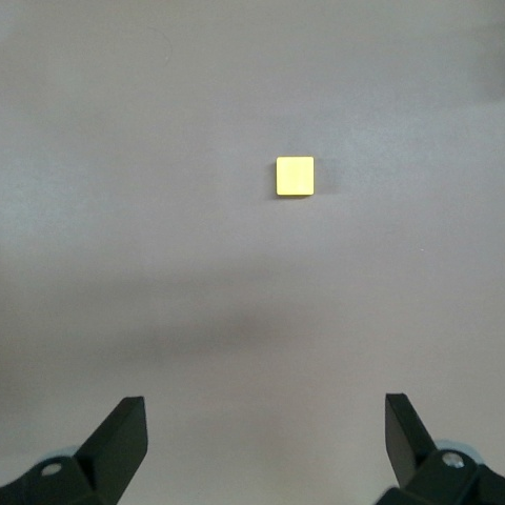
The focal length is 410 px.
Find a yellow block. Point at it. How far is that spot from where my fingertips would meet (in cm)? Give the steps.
Where the fingertips would meet: pixel (266, 402), depth ≈ 16.4 cm
Yellow block: pixel (294, 170), depth ≈ 55.5 cm
Forward = object depth − fingertip depth = 55.5 − 16.4 = 39.1 cm
Right of the fingertips ≈ 1.2 cm
Down from the fingertips ≈ -17.3 cm
Total distance = √(forward² + right² + down²) = √(39.1² + 1.2² + (-17.3)²) = 42.8 cm
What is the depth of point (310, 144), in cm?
58.0
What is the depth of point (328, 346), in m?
0.620
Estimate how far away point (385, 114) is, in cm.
57.2
